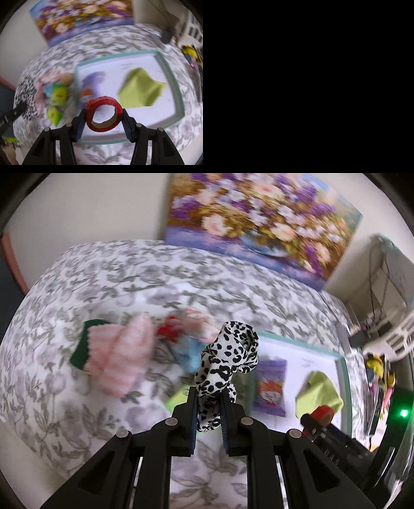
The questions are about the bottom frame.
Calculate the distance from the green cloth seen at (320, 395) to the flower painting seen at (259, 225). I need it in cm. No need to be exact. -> 47 cm
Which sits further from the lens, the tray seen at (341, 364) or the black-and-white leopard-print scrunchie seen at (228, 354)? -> The tray
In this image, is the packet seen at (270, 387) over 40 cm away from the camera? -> No
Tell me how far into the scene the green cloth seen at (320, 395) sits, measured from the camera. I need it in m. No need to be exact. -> 0.25 m
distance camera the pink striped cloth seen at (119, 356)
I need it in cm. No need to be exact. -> 19 cm
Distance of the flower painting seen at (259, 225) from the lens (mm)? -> 338 mm
